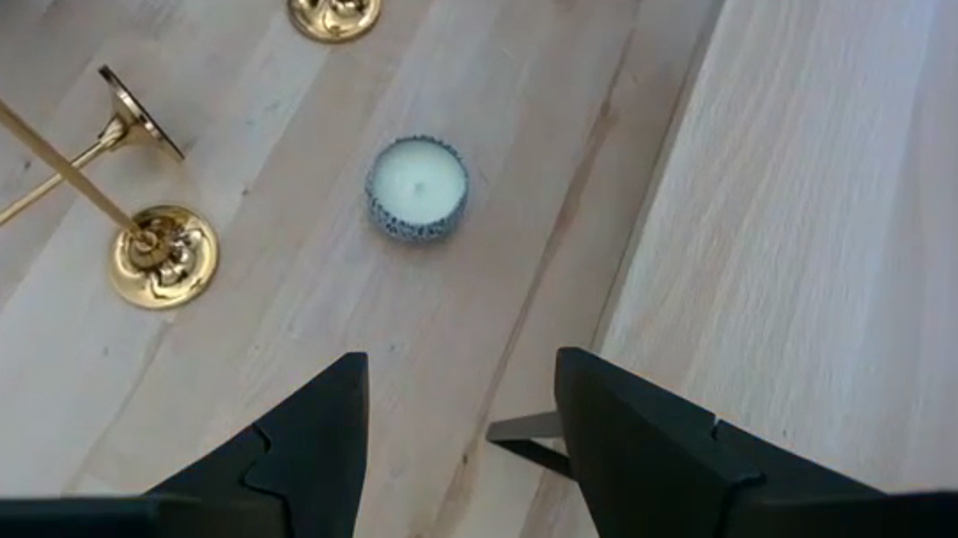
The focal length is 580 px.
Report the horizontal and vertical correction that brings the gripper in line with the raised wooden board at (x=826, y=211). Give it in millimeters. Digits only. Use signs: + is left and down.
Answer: -157, +0
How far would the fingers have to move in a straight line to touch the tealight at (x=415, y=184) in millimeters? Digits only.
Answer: 245
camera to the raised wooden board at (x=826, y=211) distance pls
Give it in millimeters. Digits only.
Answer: 225
